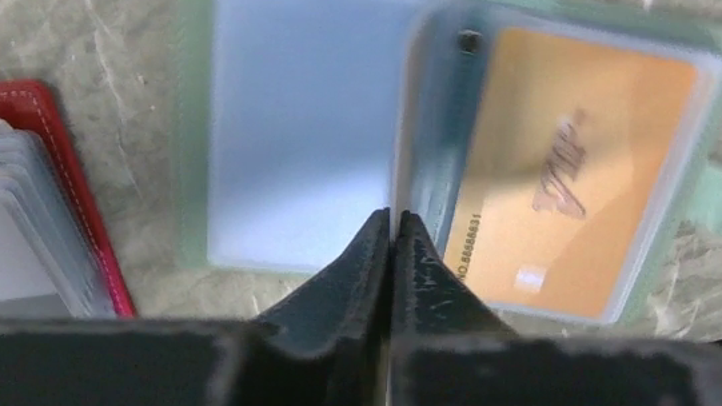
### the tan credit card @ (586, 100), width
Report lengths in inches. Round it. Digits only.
2

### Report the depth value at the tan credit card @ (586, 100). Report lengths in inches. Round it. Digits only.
6

